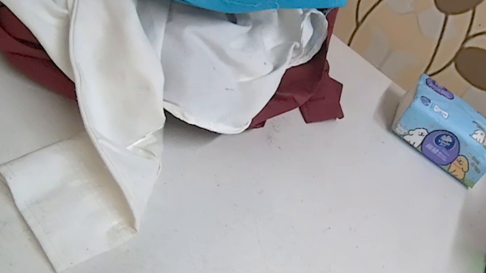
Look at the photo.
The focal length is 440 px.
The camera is 11.9 inches above the work surface.
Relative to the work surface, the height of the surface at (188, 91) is 2.1 inches.
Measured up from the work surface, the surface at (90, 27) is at 3.1 inches.
